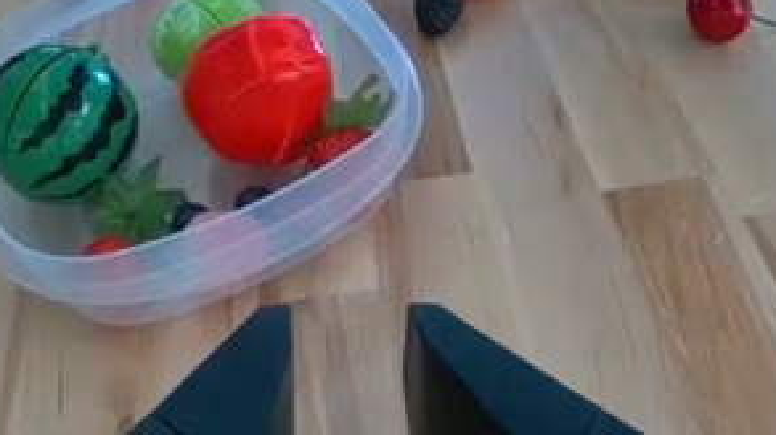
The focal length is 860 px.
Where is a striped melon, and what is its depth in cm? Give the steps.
Location: (59, 110)
Endpoints: (11, 61), (102, 182)
Size in the image = sqrt((102 - 11)^2 + (182 - 61)^2) = 151 px
Physical size ≈ 5.4 cm
Distance from the camera = focal length * physical size / size in the image = 860 * 5.4 / 151 = 30.8 cm
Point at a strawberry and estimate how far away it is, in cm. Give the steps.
Location: (353, 115)
Endpoints: (308, 151), (380, 96)
Size in the image = sqrt((380 - 308)^2 + (151 - 96)^2) = 91 px
Physical size ≈ 3.3 cm
Distance from the camera = focal length * physical size / size in the image = 860 * 3.3 / 91 = 31.2 cm
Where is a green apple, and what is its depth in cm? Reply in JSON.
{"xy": [218, 6], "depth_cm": 35.5}
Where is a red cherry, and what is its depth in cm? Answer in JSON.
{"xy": [719, 6], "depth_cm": 35.4}
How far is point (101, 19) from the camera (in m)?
0.378
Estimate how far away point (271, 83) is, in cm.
30.4
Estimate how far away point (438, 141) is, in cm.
34.6
